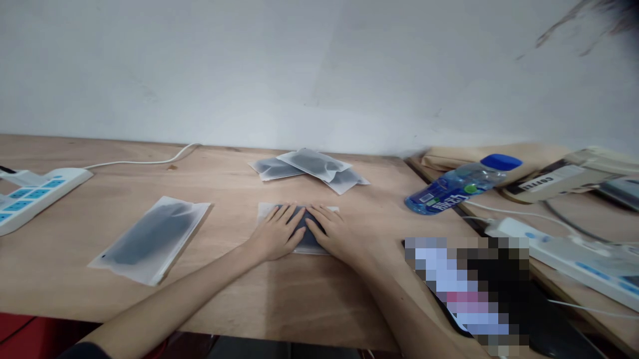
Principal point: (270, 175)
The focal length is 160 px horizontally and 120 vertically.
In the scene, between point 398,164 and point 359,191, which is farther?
point 398,164

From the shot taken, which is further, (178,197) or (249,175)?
(249,175)

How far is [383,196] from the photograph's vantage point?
433 mm

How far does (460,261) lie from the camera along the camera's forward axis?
12.82 inches

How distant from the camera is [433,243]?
32.4 centimetres

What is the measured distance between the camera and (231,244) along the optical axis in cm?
32.1

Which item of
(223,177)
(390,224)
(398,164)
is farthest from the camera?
(398,164)

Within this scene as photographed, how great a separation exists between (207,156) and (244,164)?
14.3cm

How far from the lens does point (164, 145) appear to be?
60.1 centimetres

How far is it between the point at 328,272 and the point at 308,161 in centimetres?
33.1

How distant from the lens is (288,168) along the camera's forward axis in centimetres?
46.6

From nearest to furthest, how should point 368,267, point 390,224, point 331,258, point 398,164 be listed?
point 368,267 < point 331,258 < point 390,224 < point 398,164

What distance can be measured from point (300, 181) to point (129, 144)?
0.64 metres

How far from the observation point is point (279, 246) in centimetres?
28.9

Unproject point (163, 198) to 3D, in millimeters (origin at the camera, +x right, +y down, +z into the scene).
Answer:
(-261, 73, 388)

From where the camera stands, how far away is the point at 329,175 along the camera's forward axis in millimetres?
423

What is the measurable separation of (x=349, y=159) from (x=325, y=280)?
1.555ft

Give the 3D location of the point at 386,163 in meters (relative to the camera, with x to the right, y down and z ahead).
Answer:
(0.404, -0.058, 0.555)

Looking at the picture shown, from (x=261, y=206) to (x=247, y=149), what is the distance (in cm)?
33.4

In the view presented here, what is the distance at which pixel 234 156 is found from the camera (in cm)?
56.1

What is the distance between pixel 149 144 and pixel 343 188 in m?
0.69

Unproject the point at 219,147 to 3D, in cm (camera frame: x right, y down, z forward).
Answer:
(-19.6, -14.4, 60.9)
